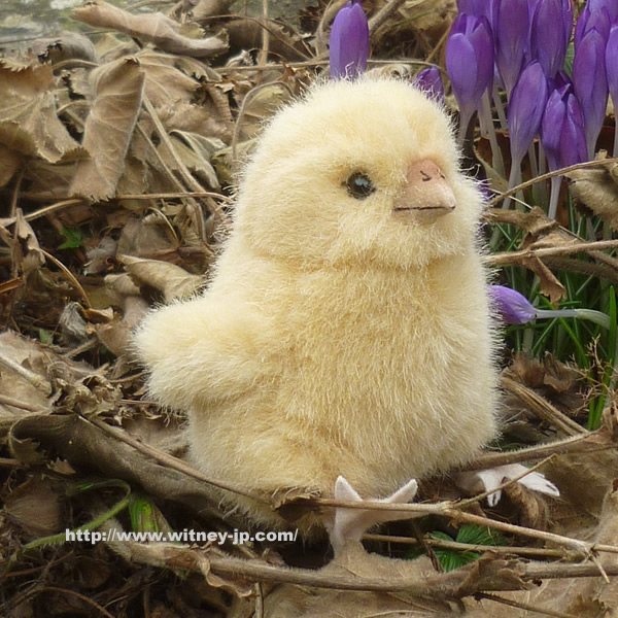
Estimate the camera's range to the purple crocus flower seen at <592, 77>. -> 17.0in.
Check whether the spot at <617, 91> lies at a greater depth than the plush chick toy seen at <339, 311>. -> Yes.
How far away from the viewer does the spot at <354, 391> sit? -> 13.6in.
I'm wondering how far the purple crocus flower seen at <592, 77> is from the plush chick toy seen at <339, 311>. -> 5.6in.
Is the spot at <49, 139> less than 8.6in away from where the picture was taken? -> No.
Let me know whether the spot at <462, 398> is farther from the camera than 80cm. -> No.
